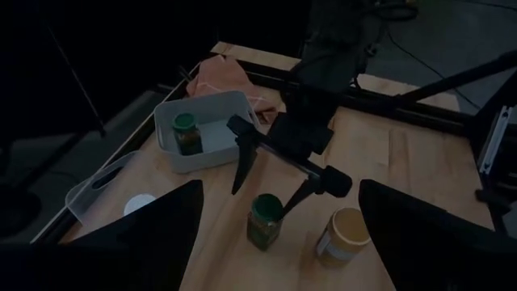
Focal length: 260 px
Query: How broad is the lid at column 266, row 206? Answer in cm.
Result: 4.4 centimetres
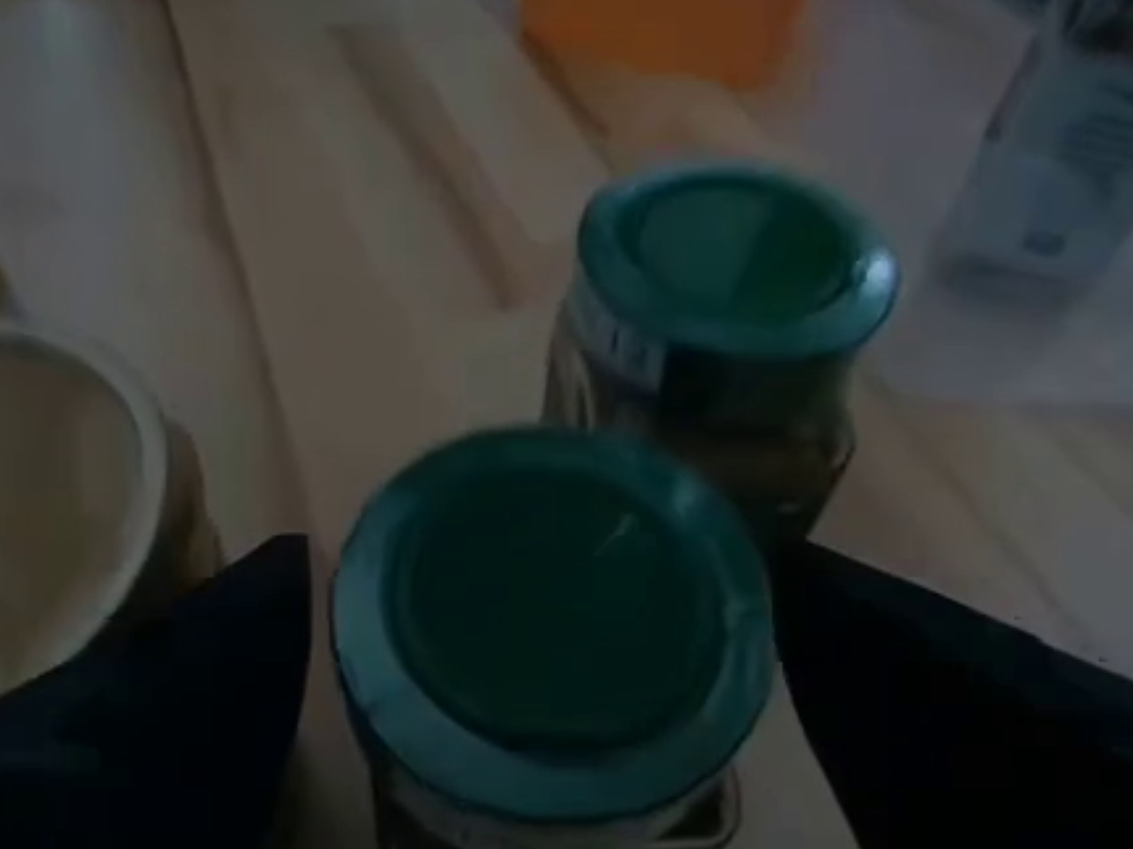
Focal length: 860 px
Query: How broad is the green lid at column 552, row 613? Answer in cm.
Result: 4.2 centimetres
